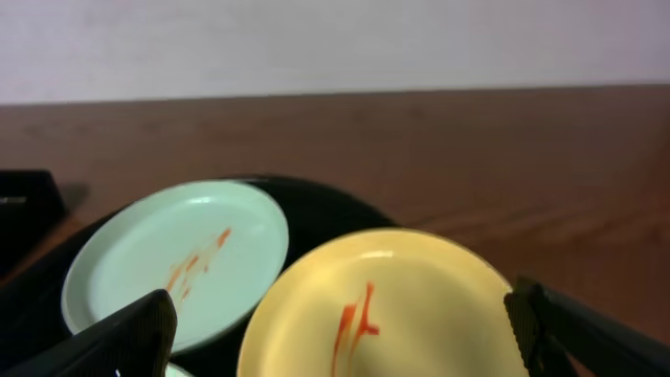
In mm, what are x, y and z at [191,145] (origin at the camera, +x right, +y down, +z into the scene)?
(-203, -61, 489)

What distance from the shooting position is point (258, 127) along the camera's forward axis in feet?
1.724

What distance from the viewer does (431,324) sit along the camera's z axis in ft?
0.810

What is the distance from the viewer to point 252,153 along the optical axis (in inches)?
18.31

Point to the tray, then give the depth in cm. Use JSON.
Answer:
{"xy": [313, 204], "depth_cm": 35.8}

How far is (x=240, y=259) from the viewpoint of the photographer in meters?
0.309

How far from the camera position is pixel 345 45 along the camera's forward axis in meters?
0.552

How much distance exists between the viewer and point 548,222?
34.1cm

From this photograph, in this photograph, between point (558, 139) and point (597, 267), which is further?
point (558, 139)

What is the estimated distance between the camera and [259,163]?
44.5 centimetres

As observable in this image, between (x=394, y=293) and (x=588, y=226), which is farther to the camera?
(x=588, y=226)

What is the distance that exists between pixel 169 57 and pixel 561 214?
1.983 ft

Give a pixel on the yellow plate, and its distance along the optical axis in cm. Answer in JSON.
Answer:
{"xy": [387, 308], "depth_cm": 26.0}

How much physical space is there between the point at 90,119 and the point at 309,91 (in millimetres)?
373

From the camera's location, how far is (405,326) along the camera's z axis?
0.250m

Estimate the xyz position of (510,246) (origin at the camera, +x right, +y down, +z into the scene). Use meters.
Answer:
(0.168, 0.056, 0.318)

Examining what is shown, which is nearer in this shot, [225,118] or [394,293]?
[394,293]

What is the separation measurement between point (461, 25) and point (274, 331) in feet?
1.712

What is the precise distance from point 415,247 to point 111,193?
36.0 cm
